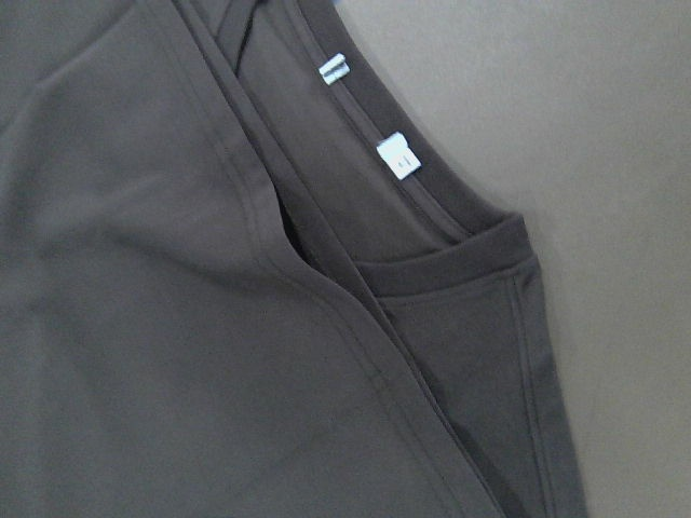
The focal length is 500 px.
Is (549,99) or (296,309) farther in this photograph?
(296,309)

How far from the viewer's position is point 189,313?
0.258 meters

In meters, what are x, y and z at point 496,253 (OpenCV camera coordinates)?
(0.062, -0.002, 0.206)

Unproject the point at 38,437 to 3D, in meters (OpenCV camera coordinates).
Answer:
(-0.178, 0.104, 0.286)

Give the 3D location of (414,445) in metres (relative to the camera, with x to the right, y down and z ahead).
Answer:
(0.030, 0.083, 0.219)

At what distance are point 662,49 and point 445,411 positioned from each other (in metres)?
0.168

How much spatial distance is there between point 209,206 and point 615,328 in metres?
0.190

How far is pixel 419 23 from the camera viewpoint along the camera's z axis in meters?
0.219

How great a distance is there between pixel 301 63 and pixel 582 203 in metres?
0.140

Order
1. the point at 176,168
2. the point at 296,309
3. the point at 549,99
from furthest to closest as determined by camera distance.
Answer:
the point at 176,168, the point at 296,309, the point at 549,99

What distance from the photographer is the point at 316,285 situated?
0.232m

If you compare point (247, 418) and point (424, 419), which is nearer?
point (424, 419)

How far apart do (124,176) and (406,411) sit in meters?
0.191

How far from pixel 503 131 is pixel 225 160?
132 millimetres

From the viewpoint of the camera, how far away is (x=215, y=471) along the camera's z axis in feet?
0.810

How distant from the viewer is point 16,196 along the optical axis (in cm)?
29.2

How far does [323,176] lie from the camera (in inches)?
9.12

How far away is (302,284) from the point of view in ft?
0.766

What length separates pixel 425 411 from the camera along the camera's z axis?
21.8 centimetres

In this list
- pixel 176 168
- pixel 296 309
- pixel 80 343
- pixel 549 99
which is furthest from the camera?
pixel 80 343

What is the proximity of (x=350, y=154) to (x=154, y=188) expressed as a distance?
0.357ft

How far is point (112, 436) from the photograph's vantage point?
10.61 inches

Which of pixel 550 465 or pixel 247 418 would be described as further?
pixel 247 418
